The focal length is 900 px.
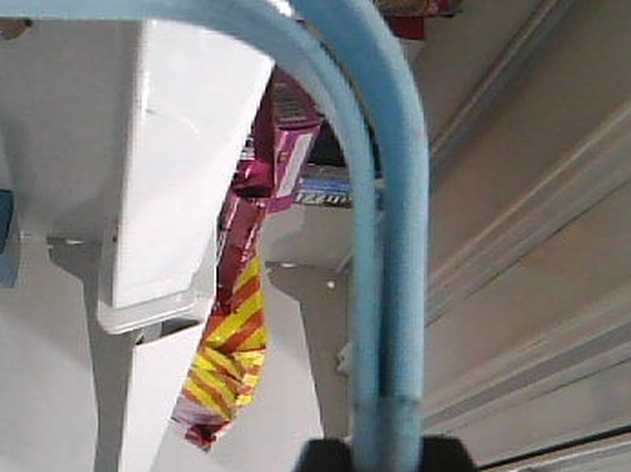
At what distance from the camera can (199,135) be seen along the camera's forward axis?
0.221 metres

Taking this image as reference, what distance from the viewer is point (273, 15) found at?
0.114 m

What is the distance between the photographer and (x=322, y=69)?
11.0 cm

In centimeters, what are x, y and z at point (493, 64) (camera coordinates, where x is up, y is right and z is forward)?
(14.3, 14.9, 74.9)

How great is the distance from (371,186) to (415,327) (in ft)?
0.062

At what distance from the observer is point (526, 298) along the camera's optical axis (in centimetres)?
70.3

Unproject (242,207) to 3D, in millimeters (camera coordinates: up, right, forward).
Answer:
(14, -39, 485)

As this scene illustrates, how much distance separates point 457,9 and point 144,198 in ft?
1.367

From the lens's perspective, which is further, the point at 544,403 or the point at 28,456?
the point at 28,456

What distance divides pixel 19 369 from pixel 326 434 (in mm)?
452

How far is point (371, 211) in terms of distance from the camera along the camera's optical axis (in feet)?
0.357

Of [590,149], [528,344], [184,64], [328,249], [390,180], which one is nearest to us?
[390,180]

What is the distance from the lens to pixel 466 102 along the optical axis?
80.3 cm

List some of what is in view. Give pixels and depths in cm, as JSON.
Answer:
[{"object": "handle", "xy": [395, 242], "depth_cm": 10.7}]

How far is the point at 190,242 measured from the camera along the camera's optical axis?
0.959 ft

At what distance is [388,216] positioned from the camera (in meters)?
0.107

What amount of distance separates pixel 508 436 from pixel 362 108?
65.5 cm

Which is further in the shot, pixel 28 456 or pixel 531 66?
pixel 28 456
